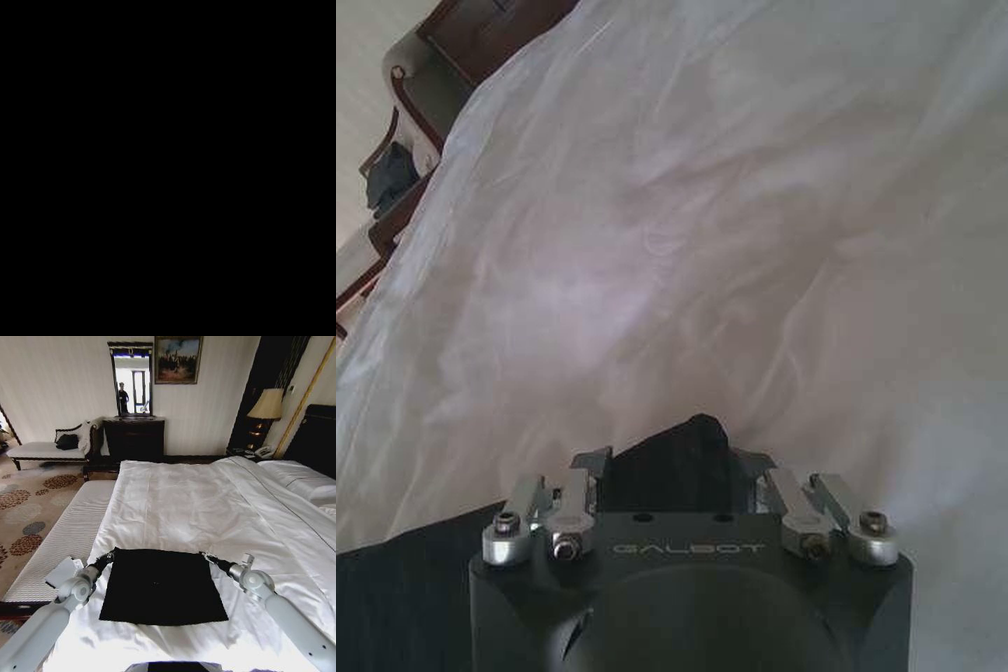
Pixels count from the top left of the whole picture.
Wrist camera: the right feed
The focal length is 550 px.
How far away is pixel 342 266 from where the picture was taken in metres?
3.305

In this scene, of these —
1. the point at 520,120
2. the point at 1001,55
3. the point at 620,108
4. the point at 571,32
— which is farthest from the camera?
the point at 571,32

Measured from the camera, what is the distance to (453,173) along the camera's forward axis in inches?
37.94

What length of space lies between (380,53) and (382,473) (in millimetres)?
3500

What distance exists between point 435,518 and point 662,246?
0.226 m

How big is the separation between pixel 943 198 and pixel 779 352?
0.311 feet

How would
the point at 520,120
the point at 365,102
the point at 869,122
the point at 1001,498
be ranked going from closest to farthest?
the point at 1001,498 < the point at 869,122 < the point at 520,120 < the point at 365,102

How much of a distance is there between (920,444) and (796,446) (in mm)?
44

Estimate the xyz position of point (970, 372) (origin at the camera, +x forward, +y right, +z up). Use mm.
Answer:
(189, 101, -13)

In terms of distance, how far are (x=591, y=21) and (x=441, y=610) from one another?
3.092ft

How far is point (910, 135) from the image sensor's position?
0.271m

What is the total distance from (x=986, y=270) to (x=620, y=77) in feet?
1.666

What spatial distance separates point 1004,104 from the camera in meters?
0.242

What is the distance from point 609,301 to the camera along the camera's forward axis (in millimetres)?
358

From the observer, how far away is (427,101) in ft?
8.780

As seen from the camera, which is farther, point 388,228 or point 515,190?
point 388,228

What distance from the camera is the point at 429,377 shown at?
17.73 inches

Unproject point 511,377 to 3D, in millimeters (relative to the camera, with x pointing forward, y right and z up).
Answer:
(384, -114, -29)

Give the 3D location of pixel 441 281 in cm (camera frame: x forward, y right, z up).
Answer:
(57.2, -24.6, 5.9)

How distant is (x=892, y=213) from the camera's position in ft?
0.828

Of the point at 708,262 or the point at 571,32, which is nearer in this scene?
the point at 708,262

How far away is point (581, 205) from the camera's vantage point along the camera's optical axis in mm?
456

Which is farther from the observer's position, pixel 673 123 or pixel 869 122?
pixel 673 123
